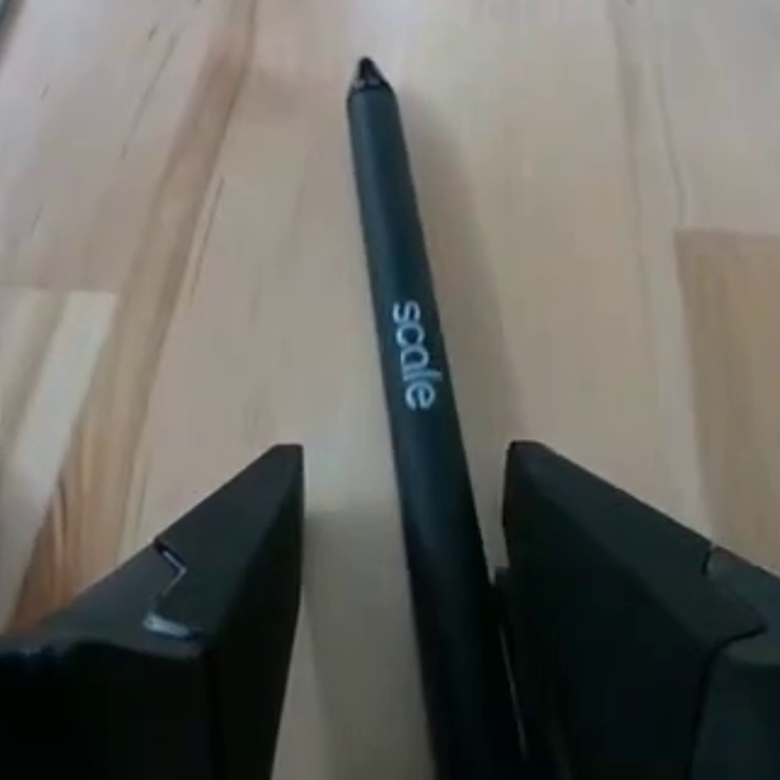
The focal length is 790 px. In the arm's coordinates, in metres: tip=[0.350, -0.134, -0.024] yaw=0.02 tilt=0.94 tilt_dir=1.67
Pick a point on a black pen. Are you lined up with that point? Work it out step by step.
Black pen: pixel (458, 645)
Where the gripper would land if lowered vertically: (420, 487)
Offset right in the image ≈ 0.003 m
Offset up in the image ≈ -0.025 m
Image right, in the arm's axes = (cos(yaw), sin(yaw)) = (cos(0.02), sin(0.02)) = (1.000, 0.020)
Image up, in the arm's axes = (-sin(yaw), cos(yaw)) = (-0.020, 1.000)
Move = offset right * image right + offset up * image up = 0.003 * (1.000, 0.020) + (-0.025) * (-0.020, 1.000) = (0.004, -0.025) m
Target = tip + move = (0.350, -0.134) + (0.004, -0.025) = (0.354, -0.159) m
Length of the move = sqrt(0.004^2 + (-0.025)^2) = 0.025 m
Lined up (within 0.02 m)? 0.025 >= 0.02, so no
